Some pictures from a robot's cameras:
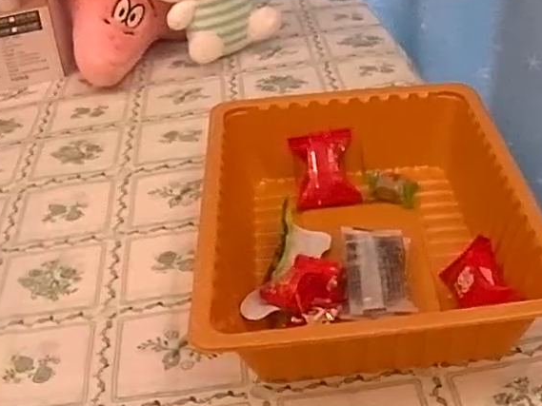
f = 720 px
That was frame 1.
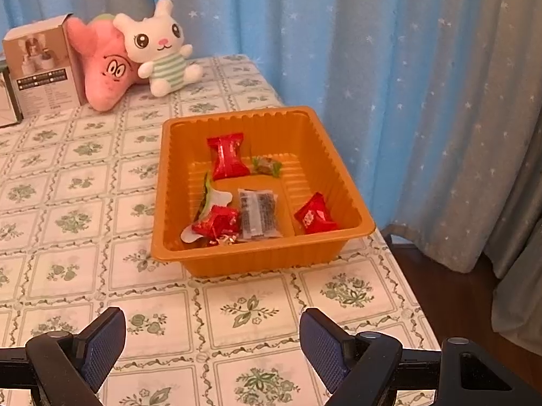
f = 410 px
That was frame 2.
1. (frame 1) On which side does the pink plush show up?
left
